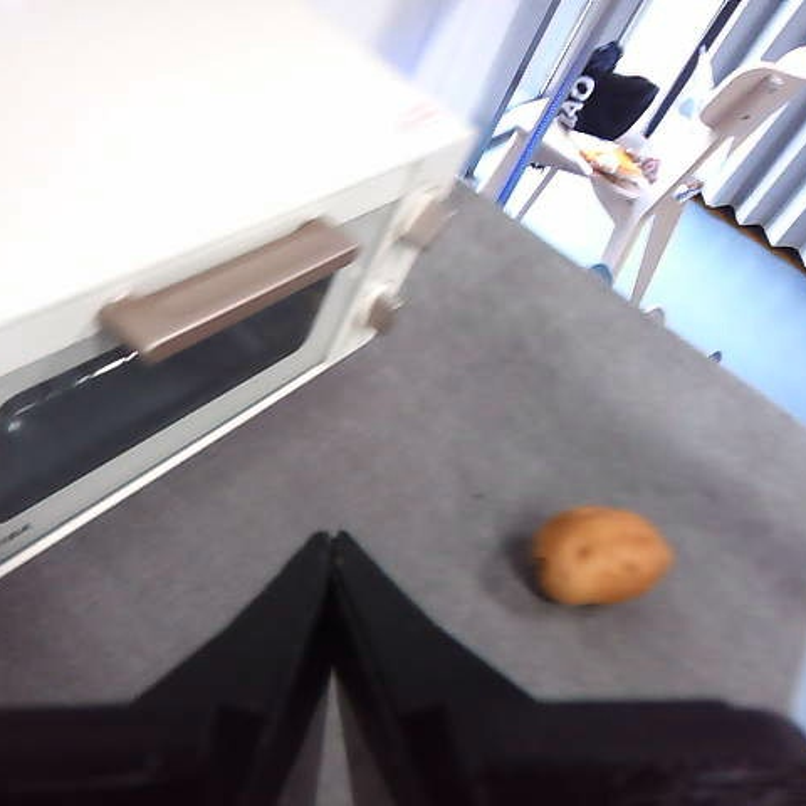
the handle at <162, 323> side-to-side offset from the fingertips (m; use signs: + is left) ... 0.065
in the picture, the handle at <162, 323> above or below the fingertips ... above
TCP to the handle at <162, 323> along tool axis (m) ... 0.178
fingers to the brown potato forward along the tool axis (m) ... 0.309
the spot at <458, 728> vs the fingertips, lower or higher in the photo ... lower
